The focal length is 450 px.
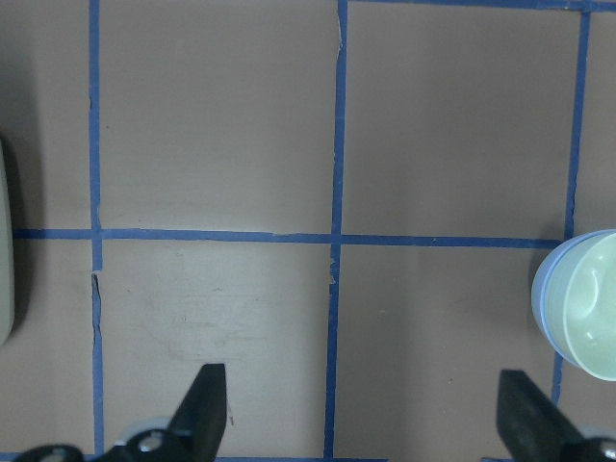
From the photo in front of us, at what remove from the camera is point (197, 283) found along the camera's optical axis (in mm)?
457

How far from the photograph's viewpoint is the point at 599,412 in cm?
47.9

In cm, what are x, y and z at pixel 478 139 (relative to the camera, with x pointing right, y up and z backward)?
(17.0, 9.5, -45.0)

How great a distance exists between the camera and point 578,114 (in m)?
0.45

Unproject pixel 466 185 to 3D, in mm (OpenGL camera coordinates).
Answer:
(158, 48, -454)

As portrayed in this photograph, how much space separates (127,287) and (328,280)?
20.6 centimetres

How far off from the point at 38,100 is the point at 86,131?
54 mm

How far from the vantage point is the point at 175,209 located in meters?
0.45

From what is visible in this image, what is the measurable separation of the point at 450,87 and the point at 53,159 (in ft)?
1.32

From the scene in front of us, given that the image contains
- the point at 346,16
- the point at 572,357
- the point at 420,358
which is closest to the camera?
the point at 572,357

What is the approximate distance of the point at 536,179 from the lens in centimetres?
45.5

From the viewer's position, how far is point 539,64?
17.48 inches

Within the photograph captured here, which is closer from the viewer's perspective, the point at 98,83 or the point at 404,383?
the point at 98,83

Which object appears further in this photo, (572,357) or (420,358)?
(420,358)

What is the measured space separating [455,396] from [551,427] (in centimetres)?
39.4

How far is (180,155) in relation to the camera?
44.6cm

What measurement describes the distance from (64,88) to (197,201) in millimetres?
170

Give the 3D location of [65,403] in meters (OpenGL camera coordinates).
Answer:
(-0.256, -0.179, -0.466)

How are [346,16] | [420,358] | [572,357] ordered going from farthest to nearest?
[420,358] > [346,16] > [572,357]

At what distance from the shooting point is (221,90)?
0.44 m

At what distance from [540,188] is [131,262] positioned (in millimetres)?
424

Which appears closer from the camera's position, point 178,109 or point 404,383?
point 178,109

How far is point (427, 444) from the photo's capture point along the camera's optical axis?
47.7 cm
